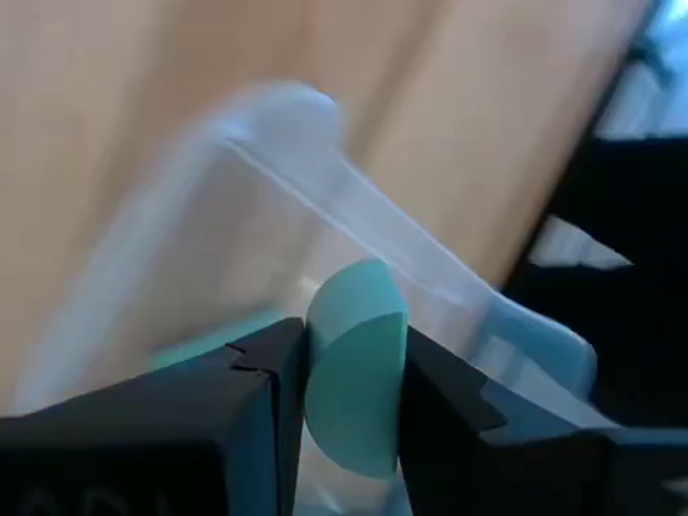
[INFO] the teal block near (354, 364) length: 1.6 inches
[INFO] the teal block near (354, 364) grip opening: 0.6 inches
